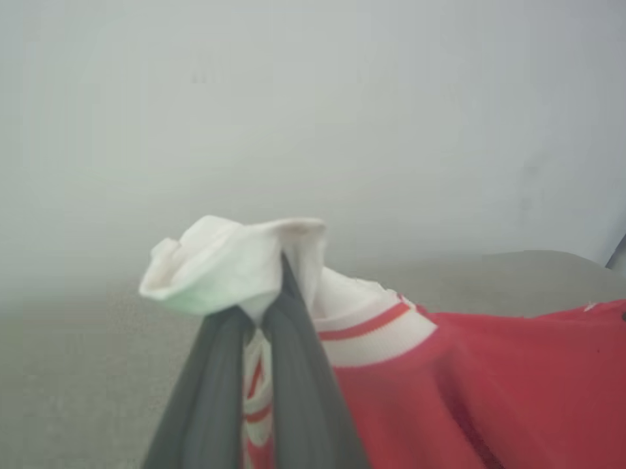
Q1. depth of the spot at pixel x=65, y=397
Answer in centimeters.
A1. 24.0 cm.

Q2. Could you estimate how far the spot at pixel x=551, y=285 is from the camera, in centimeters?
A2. 50.9 cm.

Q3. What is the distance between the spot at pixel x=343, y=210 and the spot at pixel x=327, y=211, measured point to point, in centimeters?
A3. 3.4 cm.

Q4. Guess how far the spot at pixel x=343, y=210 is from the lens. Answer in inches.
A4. 24.7 in.

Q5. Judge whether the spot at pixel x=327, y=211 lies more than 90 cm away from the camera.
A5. No.

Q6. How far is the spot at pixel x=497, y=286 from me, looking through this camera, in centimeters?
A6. 48.0 cm.

